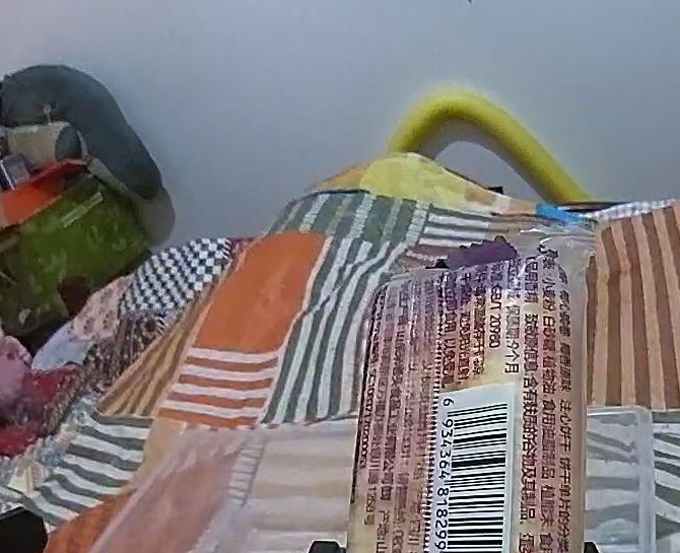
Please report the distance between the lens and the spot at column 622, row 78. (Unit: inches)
51.3 inches
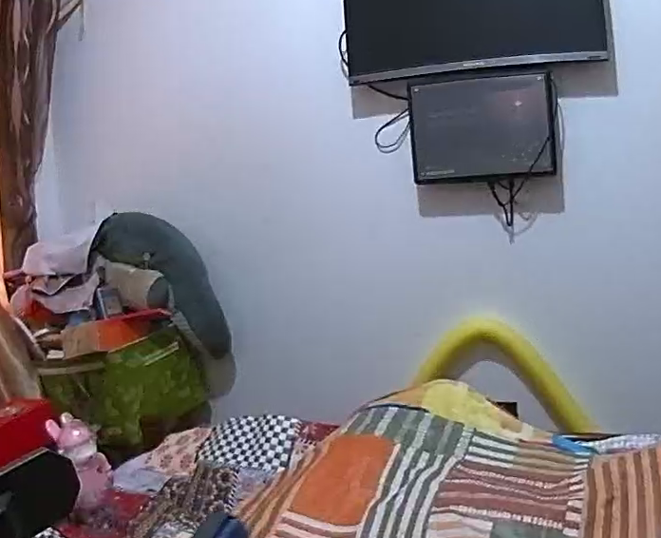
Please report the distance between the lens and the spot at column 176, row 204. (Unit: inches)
79.2 inches
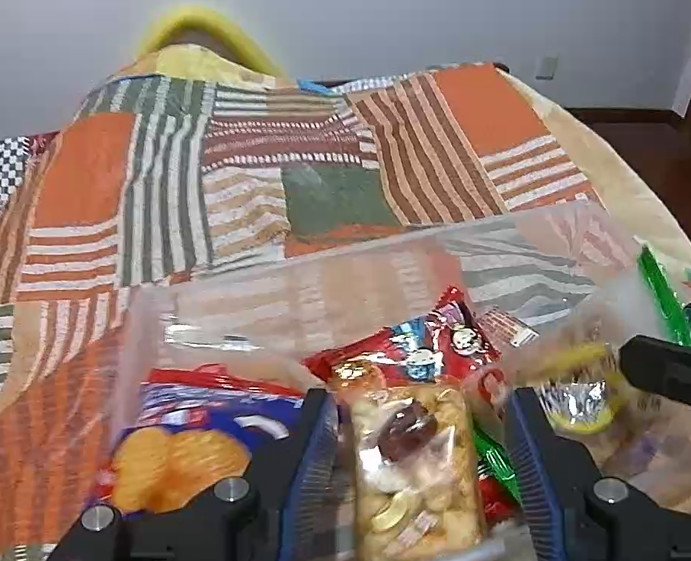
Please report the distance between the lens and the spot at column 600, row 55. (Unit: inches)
60.3 inches
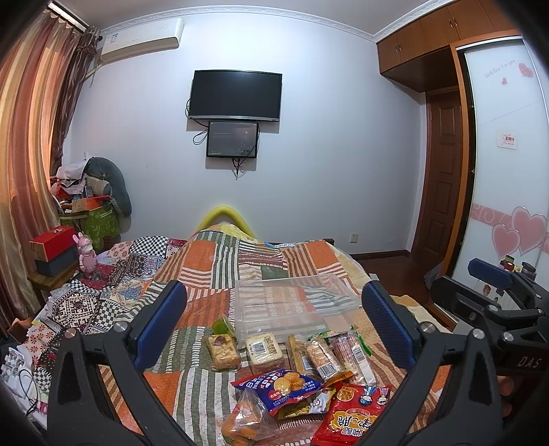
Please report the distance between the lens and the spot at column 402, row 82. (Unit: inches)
64.0 inches
